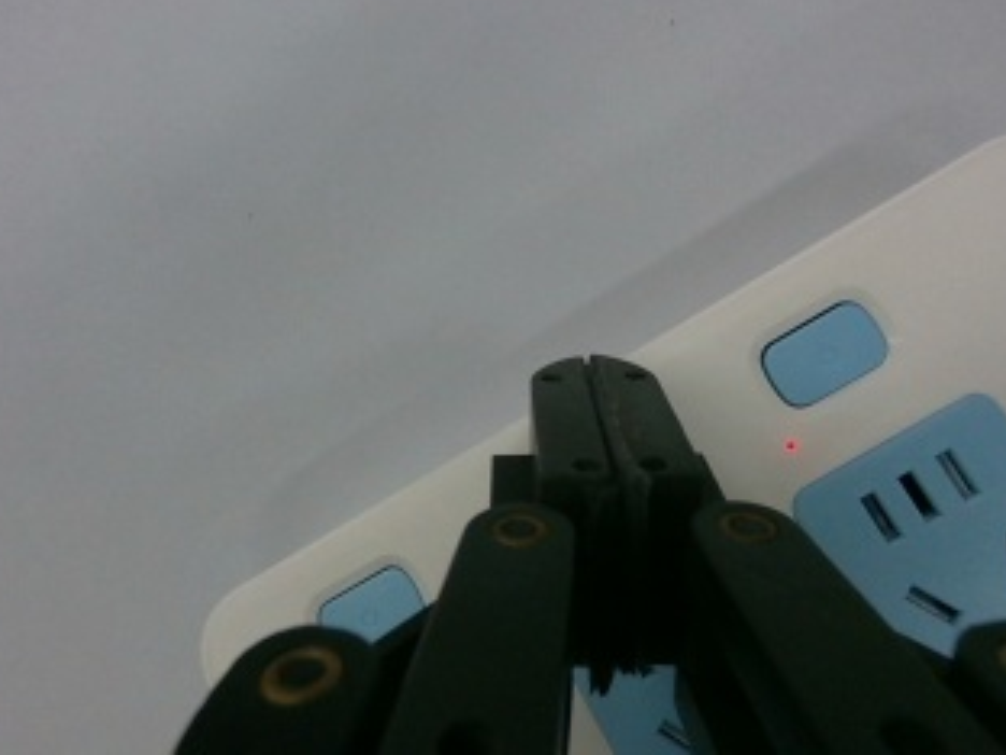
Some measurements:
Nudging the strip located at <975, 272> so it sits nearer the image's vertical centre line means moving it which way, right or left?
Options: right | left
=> left
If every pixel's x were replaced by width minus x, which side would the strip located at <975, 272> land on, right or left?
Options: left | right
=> left
